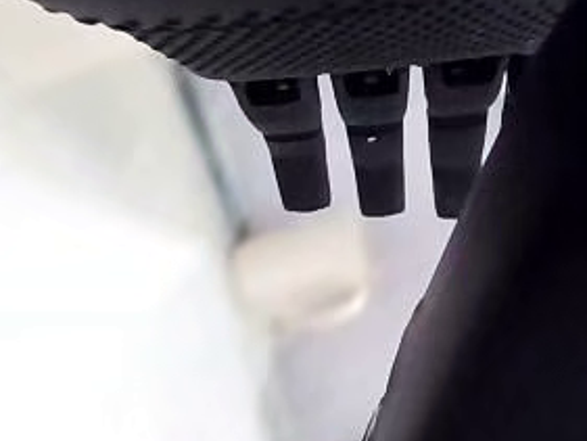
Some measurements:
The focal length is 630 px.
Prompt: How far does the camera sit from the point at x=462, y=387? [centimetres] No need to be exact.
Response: 6 centimetres.

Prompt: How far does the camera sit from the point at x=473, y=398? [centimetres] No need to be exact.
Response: 6 centimetres.

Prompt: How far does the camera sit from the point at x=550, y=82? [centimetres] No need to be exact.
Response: 5 centimetres.

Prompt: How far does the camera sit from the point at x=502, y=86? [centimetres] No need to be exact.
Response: 12 centimetres.

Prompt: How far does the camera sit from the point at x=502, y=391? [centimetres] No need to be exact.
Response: 6 centimetres.

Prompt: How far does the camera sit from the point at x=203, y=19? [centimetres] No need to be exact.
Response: 8 centimetres.

